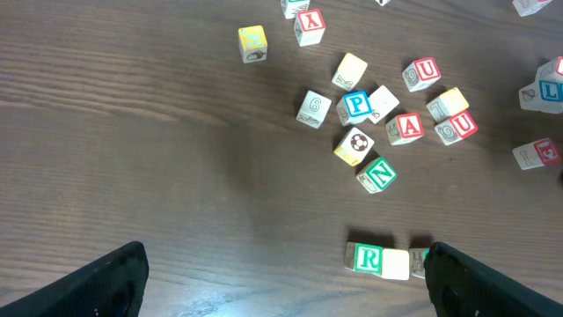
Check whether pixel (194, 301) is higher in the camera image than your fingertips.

no

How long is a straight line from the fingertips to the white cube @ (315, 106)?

26 cm

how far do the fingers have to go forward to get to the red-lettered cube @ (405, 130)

25 cm

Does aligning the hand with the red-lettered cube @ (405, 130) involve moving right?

yes

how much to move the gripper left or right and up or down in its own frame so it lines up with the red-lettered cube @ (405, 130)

right by 15 cm, then down by 5 cm

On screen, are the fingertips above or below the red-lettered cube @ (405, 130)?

below

